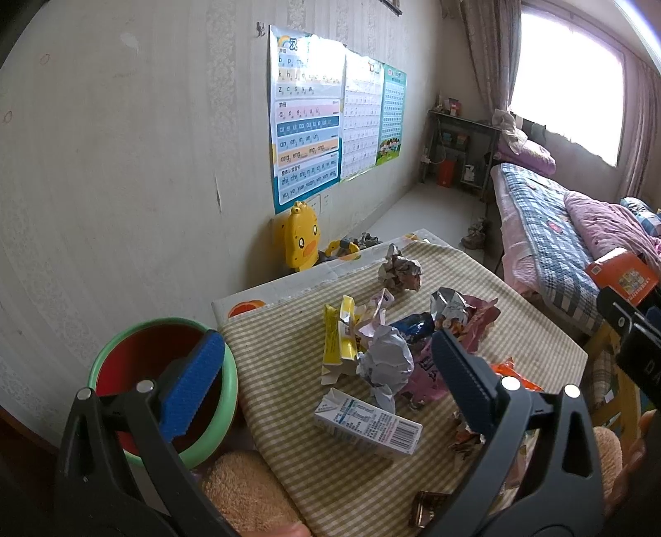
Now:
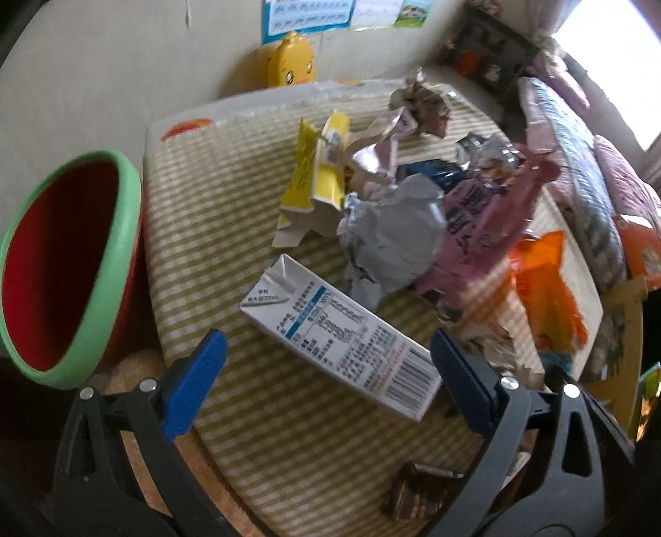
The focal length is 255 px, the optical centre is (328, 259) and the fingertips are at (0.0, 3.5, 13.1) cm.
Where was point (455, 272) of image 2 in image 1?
[427, 394]
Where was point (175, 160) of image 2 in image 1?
[245, 332]
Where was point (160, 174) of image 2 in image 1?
[237, 341]
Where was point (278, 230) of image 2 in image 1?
[323, 375]
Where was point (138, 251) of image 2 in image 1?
[238, 390]
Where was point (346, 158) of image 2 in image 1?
[355, 331]
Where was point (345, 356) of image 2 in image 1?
[367, 428]
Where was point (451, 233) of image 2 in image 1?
[425, 369]
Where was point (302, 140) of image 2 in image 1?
[327, 320]
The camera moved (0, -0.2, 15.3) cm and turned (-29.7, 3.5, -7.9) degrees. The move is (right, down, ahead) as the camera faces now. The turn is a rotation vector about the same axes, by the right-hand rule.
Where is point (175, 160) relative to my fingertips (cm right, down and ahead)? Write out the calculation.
In image 1: (245, 332)
Lens distortion: too large to triangulate
Depth: about 20.2 cm
Right of the camera: about -15.0 cm
Down from the camera: about -9.6 cm
From the fingertips = (right, down, depth) - fingertips = (-15.0, -9.6, 20.2) - (0.0, 3.5, 13.1) = (-15.0, -13.1, 7.1) cm
Between the fingers? no
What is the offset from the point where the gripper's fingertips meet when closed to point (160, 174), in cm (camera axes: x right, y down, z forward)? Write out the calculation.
In image 1: (237, 341)
Lens distortion: too large to triangulate
Depth: about 19.3 cm
Right of the camera: about -16.0 cm
Down from the camera: about -8.1 cm
From the fingertips = (right, down, depth) - fingertips = (-16.0, -8.1, 19.3) - (0.0, 3.5, 13.1) = (-16.0, -11.6, 6.2) cm
Between the fingers? no
